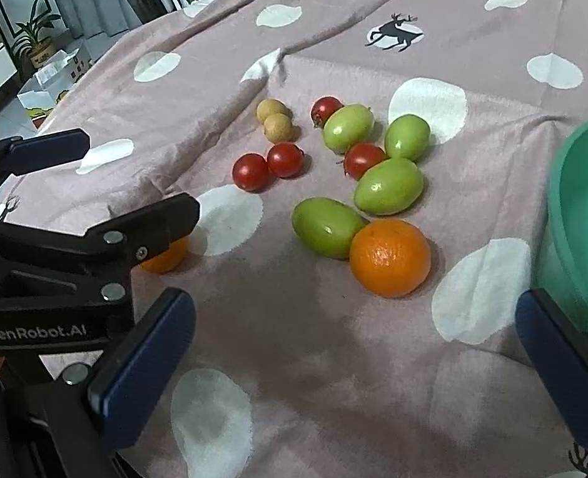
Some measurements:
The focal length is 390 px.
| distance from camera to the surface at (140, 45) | 0.503m. |
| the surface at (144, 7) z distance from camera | 1.246m. |
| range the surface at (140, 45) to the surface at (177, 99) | 0.185m. |
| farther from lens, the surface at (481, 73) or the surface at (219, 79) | The surface at (219, 79). |
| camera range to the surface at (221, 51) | 0.463m. |
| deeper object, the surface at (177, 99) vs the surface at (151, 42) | The surface at (151, 42). |
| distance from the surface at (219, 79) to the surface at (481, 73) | 0.297m. |
